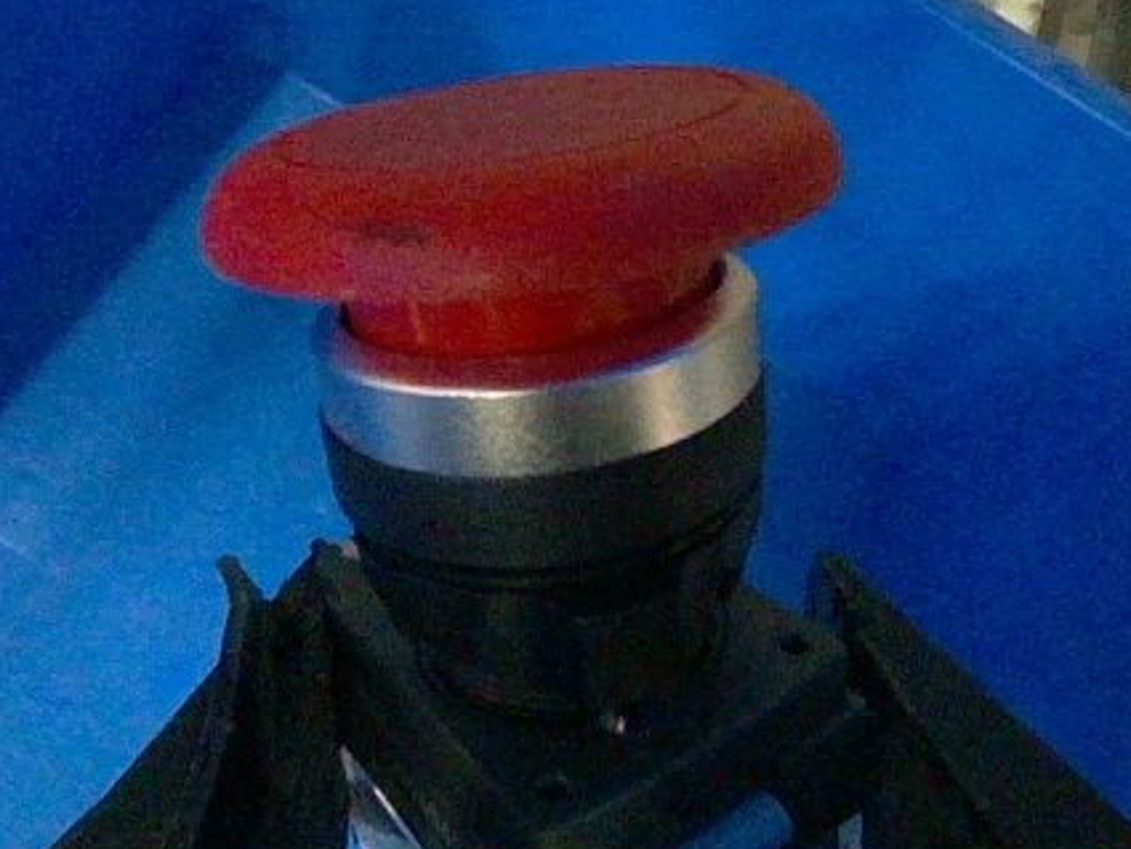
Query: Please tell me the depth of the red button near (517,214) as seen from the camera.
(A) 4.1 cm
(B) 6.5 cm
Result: (B)
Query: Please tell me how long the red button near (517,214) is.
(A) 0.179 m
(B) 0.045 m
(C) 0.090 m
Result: (B)
